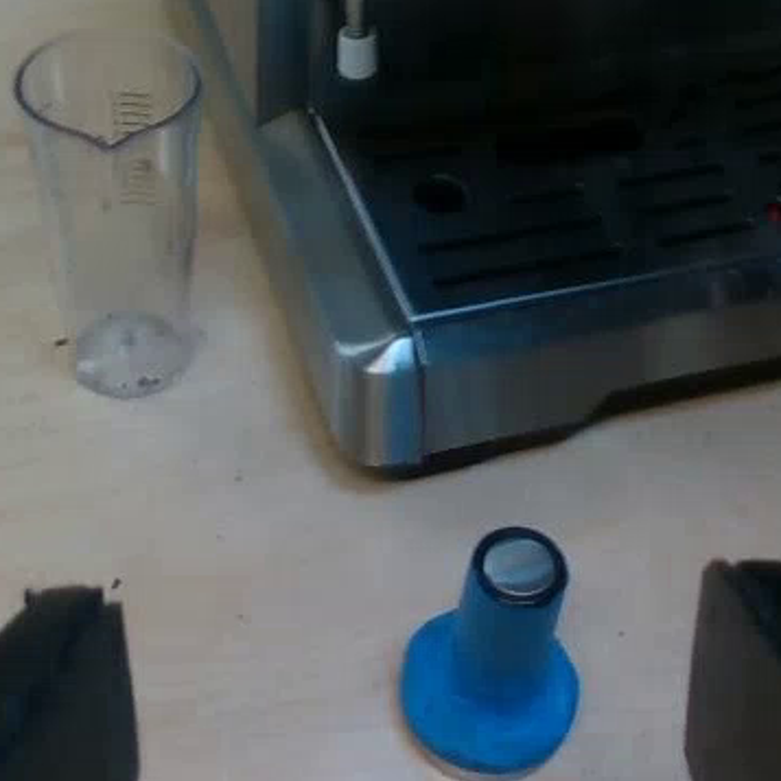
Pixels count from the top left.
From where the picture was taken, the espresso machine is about 0.427 m away.
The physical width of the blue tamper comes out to 0.046 m.
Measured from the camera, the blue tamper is 0.345 m away.
